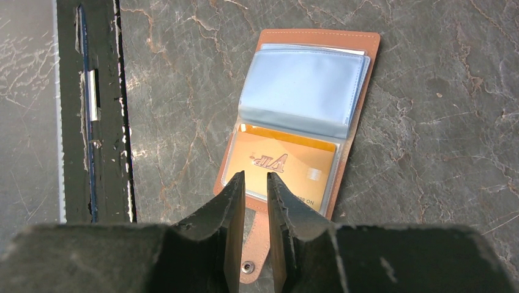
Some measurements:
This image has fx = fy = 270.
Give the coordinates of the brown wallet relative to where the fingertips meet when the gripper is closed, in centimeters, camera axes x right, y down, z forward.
[7.8, -9.7, 5.0]
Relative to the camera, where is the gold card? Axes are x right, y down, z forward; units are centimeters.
[0.9, 0.3, 21.8]
